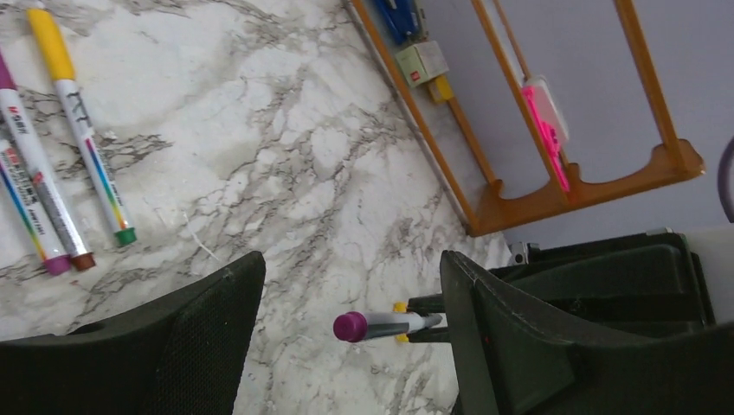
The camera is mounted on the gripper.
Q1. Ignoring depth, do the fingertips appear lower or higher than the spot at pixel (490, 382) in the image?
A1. higher

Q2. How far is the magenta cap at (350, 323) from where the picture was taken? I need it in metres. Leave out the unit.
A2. 0.131

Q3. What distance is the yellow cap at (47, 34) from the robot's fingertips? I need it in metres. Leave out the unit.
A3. 0.222

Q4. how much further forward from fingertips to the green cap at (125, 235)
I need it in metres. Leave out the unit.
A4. 0.047

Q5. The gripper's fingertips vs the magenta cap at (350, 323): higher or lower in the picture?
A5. higher

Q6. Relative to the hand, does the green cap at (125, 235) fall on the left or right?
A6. left

